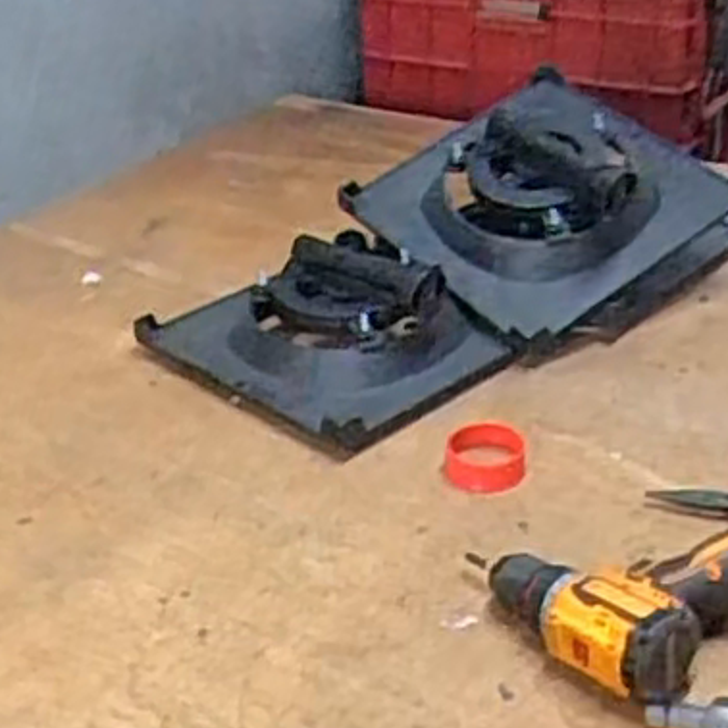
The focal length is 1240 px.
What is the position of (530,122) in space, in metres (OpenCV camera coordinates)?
(0.173, -0.251, 1.290)

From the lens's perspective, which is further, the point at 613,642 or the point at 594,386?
the point at 594,386

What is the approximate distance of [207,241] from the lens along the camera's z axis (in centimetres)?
146.9

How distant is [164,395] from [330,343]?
16.1 cm

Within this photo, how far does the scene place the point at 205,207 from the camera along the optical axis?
5.017ft

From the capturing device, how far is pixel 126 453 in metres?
1.053

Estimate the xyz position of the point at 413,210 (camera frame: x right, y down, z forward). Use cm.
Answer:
(5.0, -15.6, 126.1)

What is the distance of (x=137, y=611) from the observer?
34.65 inches

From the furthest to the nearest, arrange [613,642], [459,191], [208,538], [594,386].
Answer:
[459,191] > [594,386] > [208,538] > [613,642]

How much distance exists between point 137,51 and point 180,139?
0.158m

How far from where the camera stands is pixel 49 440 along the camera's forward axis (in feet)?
3.513

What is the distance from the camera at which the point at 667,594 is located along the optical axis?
2.618 feet

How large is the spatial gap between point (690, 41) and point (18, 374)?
1.105 meters

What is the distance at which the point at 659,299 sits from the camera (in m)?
1.250

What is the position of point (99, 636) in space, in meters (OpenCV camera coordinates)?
(-0.184, 0.189, 0.858)

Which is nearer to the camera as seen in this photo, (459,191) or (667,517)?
(667,517)

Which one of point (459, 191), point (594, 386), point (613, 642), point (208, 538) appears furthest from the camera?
point (459, 191)

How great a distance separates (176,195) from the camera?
1529 mm

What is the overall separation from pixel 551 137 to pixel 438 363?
0.294 metres

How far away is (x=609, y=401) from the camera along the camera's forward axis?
1108mm

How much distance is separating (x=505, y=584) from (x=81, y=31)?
101.8 centimetres

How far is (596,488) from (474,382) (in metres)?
0.189

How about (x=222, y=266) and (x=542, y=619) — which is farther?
(x=222, y=266)
